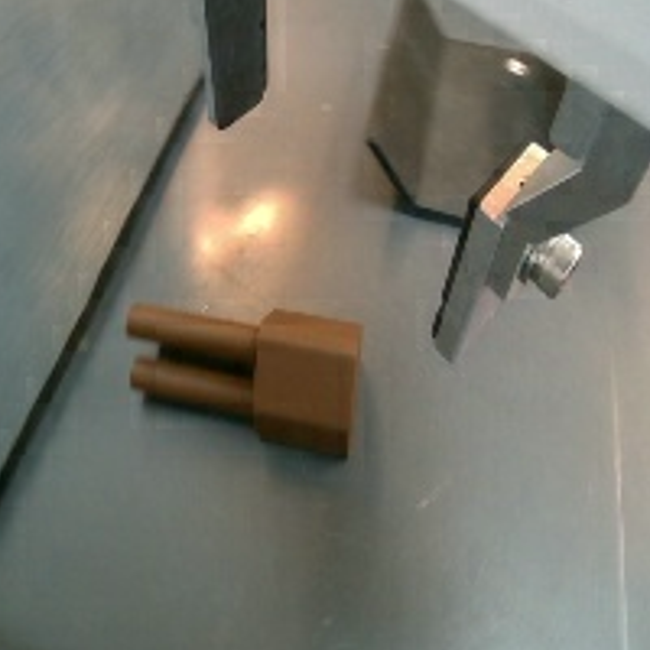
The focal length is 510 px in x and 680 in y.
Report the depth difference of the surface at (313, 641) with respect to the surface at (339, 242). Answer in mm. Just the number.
-82

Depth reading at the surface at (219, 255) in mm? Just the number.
271

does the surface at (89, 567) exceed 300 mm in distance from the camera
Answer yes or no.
no

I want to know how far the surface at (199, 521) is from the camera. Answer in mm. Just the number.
210

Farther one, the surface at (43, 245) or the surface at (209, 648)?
surface at (43, 245)

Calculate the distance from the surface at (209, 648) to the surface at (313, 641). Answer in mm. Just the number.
39

